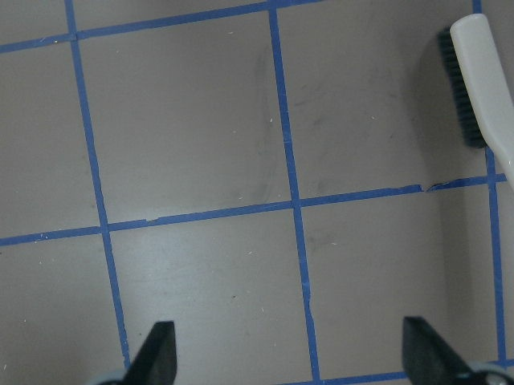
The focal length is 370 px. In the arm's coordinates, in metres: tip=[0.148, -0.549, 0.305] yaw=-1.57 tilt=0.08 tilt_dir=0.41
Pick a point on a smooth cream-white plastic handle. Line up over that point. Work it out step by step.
Smooth cream-white plastic handle: pixel (471, 36)
Where the gripper would land: (278, 231)
Gap right in the image ≈ 0.206 m
Gap up in the image ≈ 0.212 m
Image right, in the arm's axes = (cos(yaw), sin(yaw)) = (cos(-1.57), sin(-1.57)) = (0.001, -1.000)
Image up, in the arm's axes = (-sin(yaw), cos(yaw)) = (1.000, 0.001)
Move = gap right × image right + gap up × image up = 0.206 × (0.001, -1.000) + 0.212 × (1.000, 0.001) = (0.212, -0.206) m
Target = tip + move = (0.148, -0.549) + (0.212, -0.206) = (0.360, -0.755) m
Distance to move = √(0.212² + (-0.206)²) = 0.296 m
Already lined up (within 0.02 m)? 0.296 ≥ 0.02, so no
